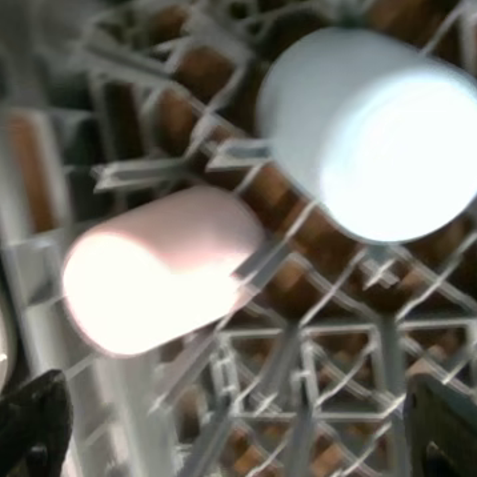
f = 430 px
With the camera turned upside down around its lens axis, which side of the blue cup seen at (x=381, y=128) would the pink cup seen at (x=157, y=269) be on, left or right?
Answer: right
If this photo were rotated 90 degrees clockwise, would the blue cup seen at (x=381, y=128) be below or above the pink cup seen at (x=157, y=269)?
Answer: below
If a printer prints this photo starting from its bottom edge, which of the pink cup seen at (x=157, y=269) or the blue cup seen at (x=381, y=128) gets printed first?
Answer: the pink cup
